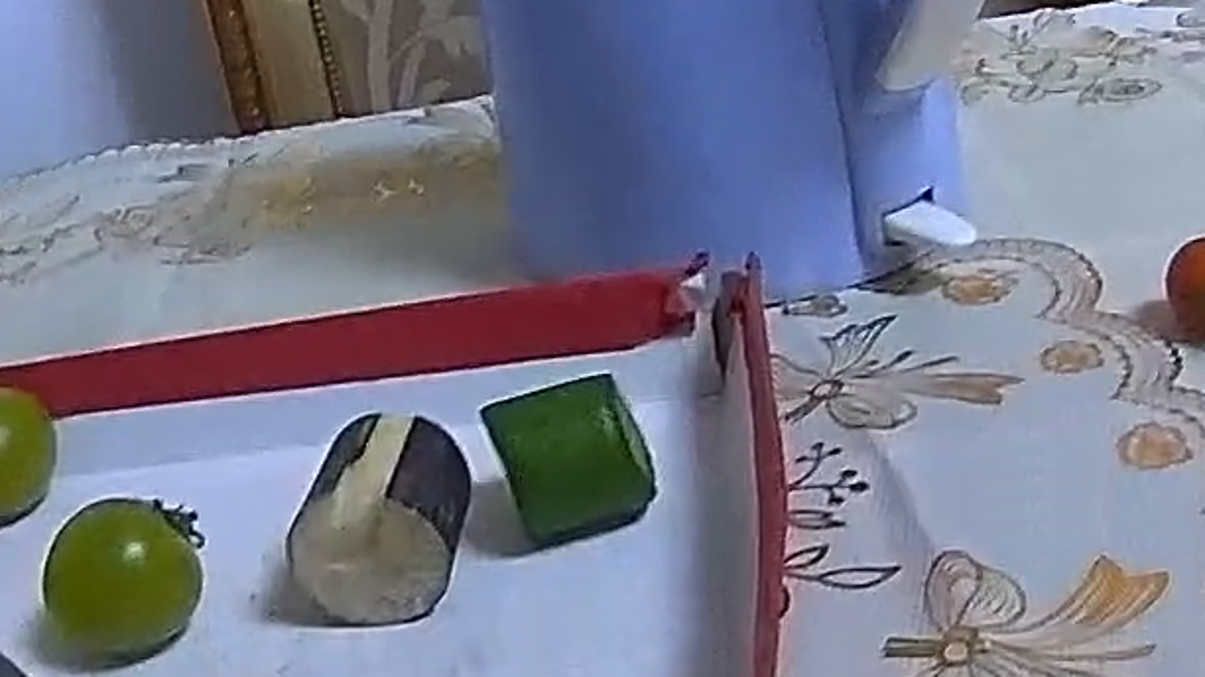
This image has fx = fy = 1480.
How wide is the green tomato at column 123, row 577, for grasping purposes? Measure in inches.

About 1.4 in across.

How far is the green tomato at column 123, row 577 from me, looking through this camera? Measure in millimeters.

The camera is 309 mm from the green tomato at column 123, row 577.

